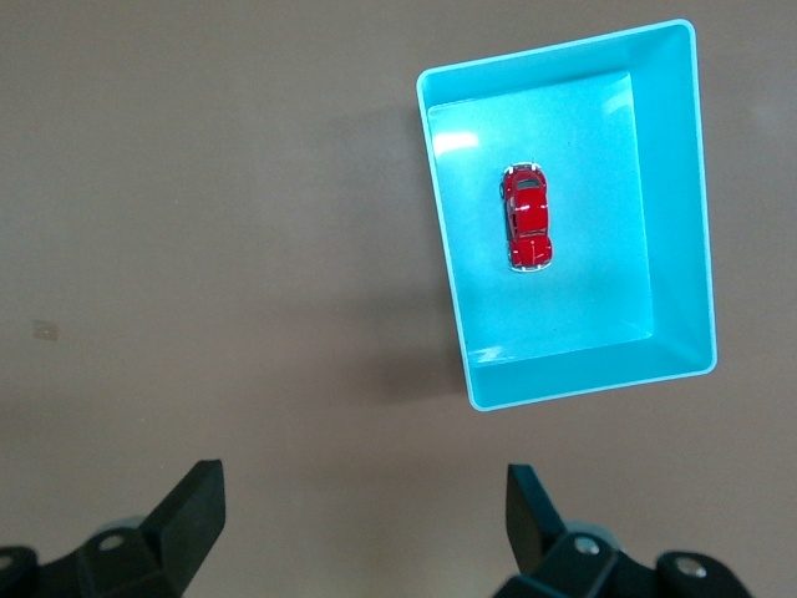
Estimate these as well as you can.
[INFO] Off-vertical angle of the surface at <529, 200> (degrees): 83 deg
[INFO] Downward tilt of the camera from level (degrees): 80 deg
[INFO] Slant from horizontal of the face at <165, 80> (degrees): 0 deg
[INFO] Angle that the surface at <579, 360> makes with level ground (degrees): 84 deg
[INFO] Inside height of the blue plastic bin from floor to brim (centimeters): 9.2 centimetres
